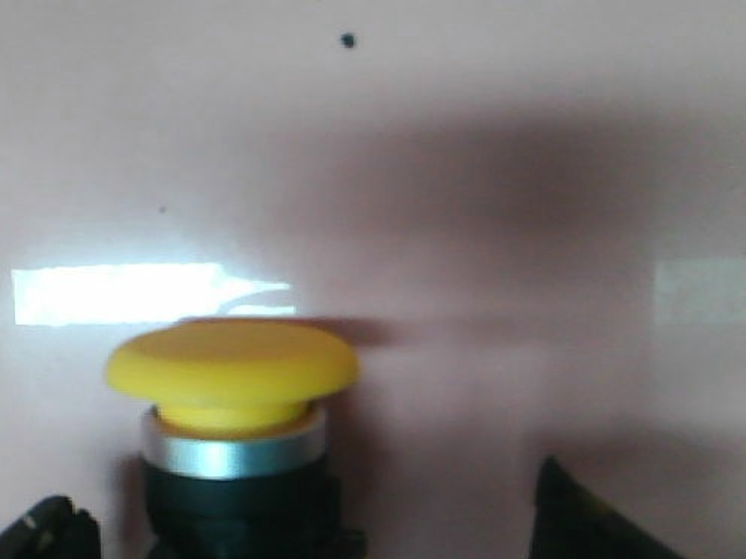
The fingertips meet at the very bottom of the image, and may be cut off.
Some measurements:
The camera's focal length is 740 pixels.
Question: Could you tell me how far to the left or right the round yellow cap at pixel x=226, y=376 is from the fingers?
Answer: Looks like 0.013 m to the left.

